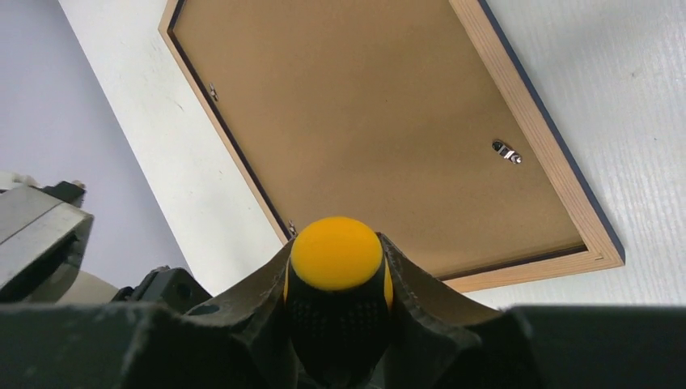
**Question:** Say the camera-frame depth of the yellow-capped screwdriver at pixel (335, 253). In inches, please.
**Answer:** 3.8 in

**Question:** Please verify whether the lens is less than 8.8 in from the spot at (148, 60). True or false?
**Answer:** false

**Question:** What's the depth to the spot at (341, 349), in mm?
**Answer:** 94 mm

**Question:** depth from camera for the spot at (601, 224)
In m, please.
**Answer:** 0.226 m

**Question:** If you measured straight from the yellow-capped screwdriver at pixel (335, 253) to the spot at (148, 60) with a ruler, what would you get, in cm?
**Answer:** 56.9 cm

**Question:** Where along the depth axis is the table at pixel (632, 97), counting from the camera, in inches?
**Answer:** 8.0 in

